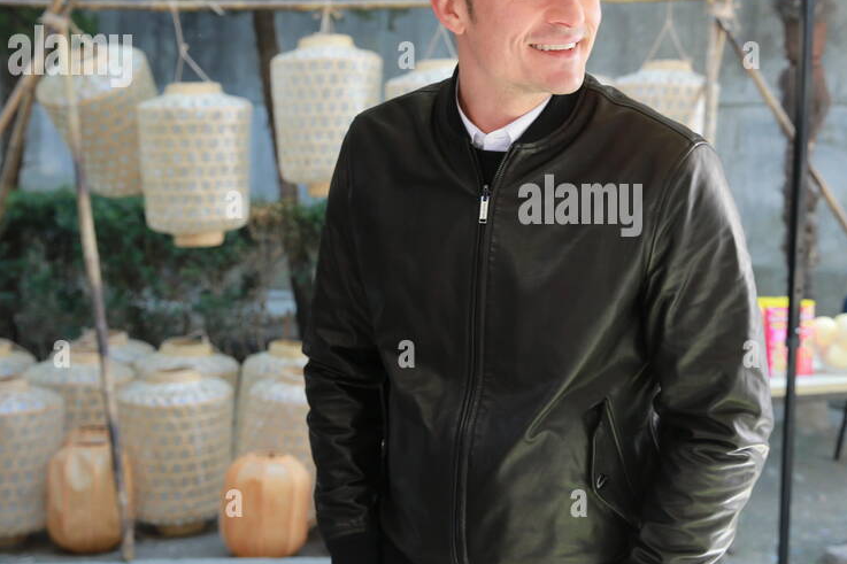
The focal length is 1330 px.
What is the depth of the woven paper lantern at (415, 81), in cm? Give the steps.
Opposite edges: (384, 88), (456, 61)
Physical size: about 27.1 cm
Apparent size = sqrt((456 - 384)^2 + (88 - 61)^2) = 77 px
Depth = focal length * physical size / apparent size = 1330 * 27.1 / 77 = 468.1 cm
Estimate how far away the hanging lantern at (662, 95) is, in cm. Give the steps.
Opposite edges: (613, 81), (703, 129)
Physical size: about 35.9 cm
Apparent size = sqrt((703 - 613)^2 + (129 - 81)^2) = 102 px
Depth = focal length * physical size / apparent size = 1330 * 35.9 / 102 = 468.1 cm
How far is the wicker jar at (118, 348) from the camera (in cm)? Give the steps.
Opposite edges: (81, 332), (149, 356)
Physical size: about 30.9 cm
Apparent size = sqrt((149 - 81)^2 + (356 - 332)^2) = 72 px
Depth = focal length * physical size / apparent size = 1330 * 30.9 / 72 = 570.8 cm
